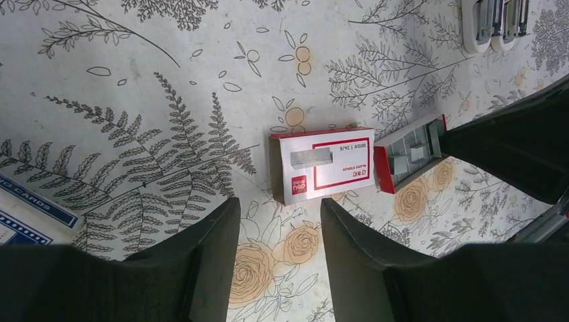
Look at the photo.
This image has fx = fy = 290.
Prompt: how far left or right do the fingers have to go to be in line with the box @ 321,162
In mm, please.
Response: Right: 22 mm

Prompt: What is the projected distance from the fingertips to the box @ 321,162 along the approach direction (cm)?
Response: Approximately 2.6 cm

